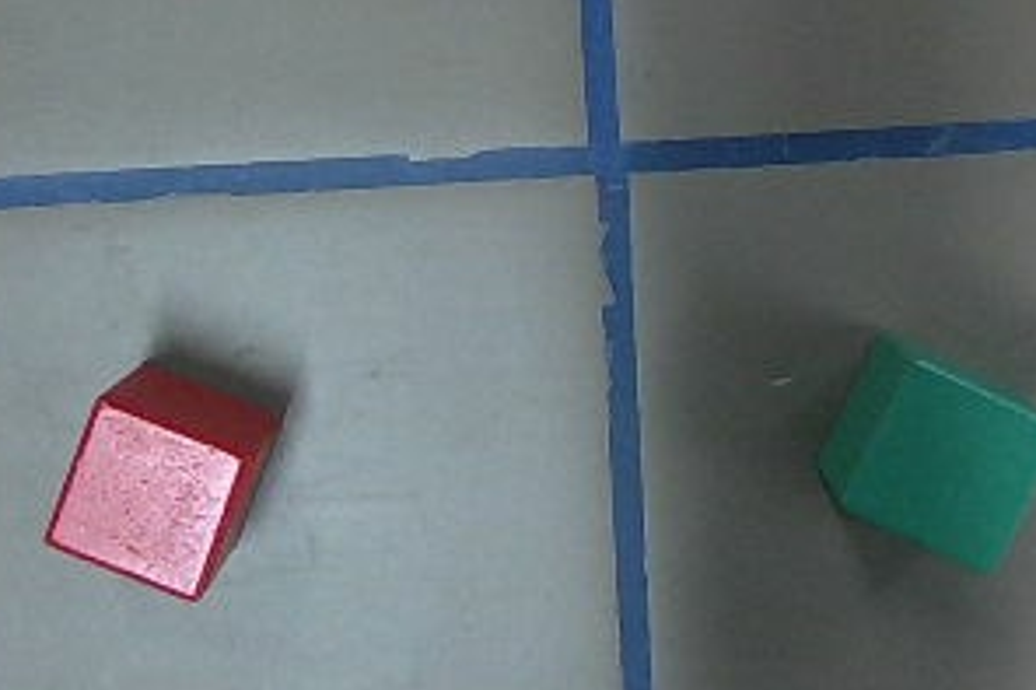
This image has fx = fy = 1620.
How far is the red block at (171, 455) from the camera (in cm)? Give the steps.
Physical size ≈ 6.2 cm
Edge pixels: (126, 572), (200, 383)
Apparent size = √((200 - 126)² + (572 - 383)²) = 203 px
Distance = focal length · physical size / apparent size = 1620 · 6.2 / 203 = 49.5 cm
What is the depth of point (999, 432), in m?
0.465
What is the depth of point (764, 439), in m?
0.518
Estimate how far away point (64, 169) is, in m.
0.513
